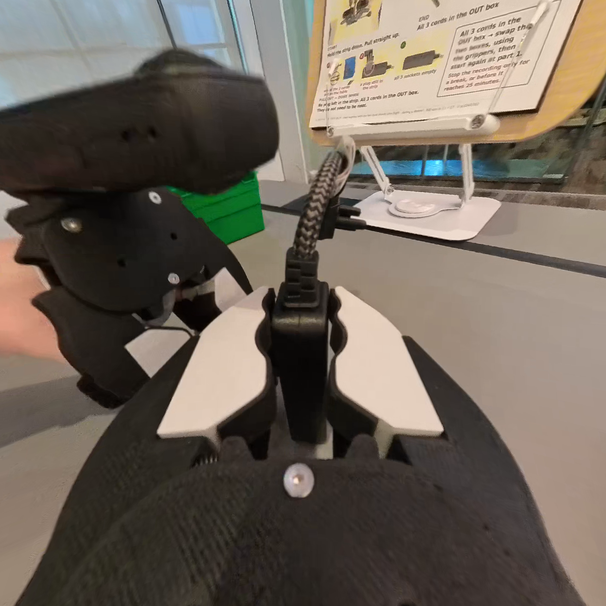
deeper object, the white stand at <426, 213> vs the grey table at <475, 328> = white stand
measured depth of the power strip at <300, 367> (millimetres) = 120
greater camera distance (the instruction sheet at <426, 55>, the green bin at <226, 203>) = green bin
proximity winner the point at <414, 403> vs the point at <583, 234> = point at <414, 403>
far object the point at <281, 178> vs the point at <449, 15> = point at <281, 178>
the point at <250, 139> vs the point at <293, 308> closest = point at <250, 139>
